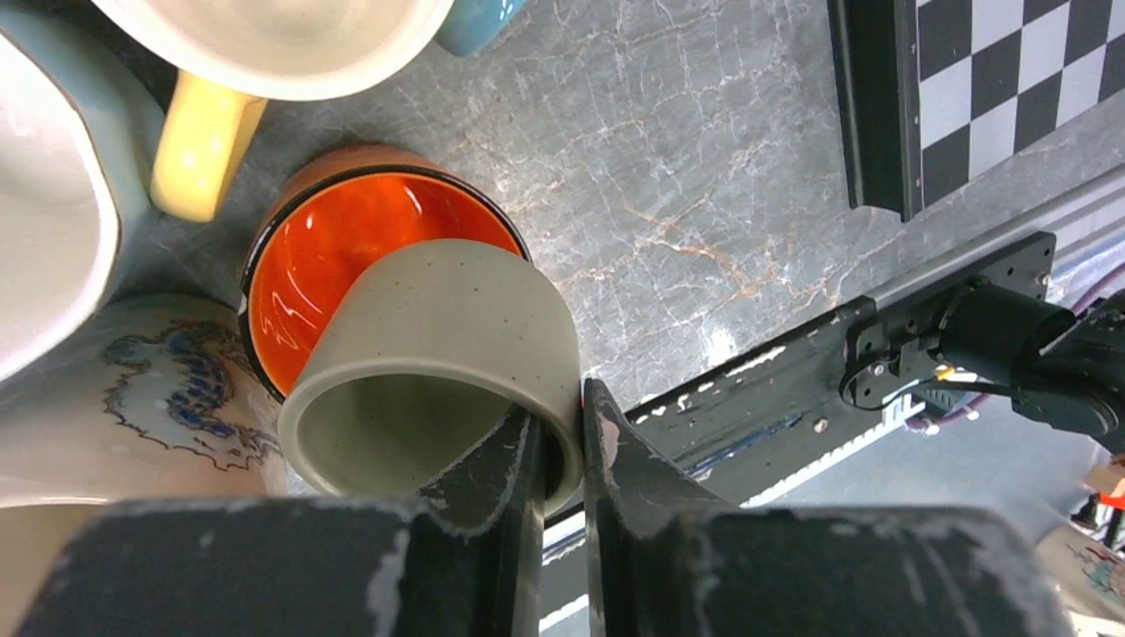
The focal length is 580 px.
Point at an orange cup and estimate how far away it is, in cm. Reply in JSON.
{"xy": [369, 202], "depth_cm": 17.5}
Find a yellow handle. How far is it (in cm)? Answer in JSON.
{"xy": [212, 112], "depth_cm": 12.8}
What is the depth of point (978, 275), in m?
0.410
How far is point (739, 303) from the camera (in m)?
0.341
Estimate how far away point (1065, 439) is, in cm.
58.9
